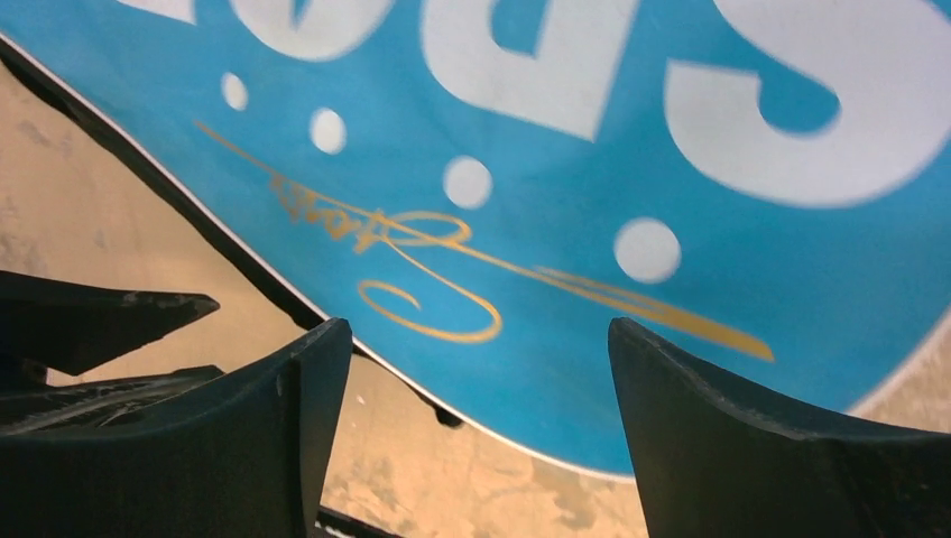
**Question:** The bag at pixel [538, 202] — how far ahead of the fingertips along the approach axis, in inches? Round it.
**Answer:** About 2 inches.

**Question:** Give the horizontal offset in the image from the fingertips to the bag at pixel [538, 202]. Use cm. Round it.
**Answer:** 2 centimetres to the right.

